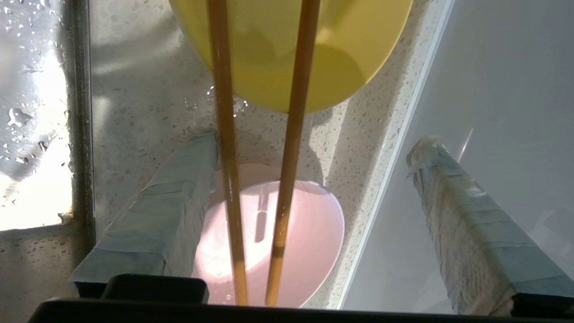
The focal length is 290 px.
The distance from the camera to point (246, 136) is 19 cm.
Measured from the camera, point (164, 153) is 16 cm away.
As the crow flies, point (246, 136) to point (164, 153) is 5 cm.
